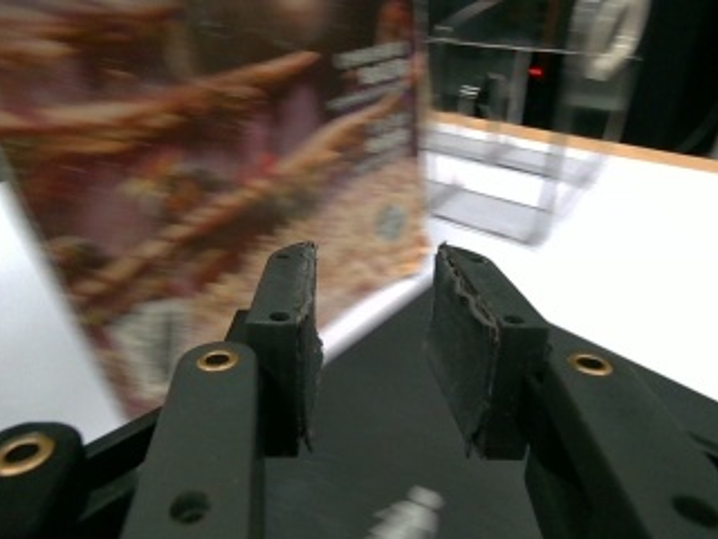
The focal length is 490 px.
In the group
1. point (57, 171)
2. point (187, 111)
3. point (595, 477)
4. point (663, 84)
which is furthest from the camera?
point (663, 84)

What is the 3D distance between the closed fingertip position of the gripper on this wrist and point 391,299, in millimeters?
167

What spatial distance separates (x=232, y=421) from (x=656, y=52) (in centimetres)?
168.0

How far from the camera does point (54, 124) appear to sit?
133mm

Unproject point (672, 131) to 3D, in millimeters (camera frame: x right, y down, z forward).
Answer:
(926, -409, 1484)

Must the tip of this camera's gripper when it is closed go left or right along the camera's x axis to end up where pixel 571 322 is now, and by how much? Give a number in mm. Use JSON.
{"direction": "right", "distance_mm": 106}

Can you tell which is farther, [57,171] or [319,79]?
[319,79]

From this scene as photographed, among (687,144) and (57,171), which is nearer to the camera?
(57,171)

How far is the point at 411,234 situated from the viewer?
0.933ft

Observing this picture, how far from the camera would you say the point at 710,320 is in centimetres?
25.6

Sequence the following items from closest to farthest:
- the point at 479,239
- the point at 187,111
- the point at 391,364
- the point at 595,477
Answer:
1. the point at 595,477
2. the point at 187,111
3. the point at 391,364
4. the point at 479,239

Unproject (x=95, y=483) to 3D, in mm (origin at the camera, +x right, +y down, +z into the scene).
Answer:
(-34, 28, 60)

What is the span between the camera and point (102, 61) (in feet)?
0.459

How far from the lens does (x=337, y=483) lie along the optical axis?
0.489 ft

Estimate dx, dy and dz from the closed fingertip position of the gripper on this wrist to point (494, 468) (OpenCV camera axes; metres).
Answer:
(0.038, 0.052, 0.038)

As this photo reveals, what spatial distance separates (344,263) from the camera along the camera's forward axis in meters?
0.252

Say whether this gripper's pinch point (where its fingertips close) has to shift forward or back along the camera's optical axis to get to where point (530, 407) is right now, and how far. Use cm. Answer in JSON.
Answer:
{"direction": "back", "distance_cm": 3.8}

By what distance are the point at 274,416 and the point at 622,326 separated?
0.231m

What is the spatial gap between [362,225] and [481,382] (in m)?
0.179

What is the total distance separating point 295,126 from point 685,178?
0.327m

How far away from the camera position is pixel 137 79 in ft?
0.493

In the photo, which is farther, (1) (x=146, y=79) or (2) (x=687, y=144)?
(2) (x=687, y=144)

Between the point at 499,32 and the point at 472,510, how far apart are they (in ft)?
1.054

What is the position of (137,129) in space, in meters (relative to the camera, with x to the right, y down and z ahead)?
(-0.072, -0.046, 0.154)

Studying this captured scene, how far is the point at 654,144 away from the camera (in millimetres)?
1482

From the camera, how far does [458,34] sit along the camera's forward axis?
305 mm

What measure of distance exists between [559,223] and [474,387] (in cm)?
28.5
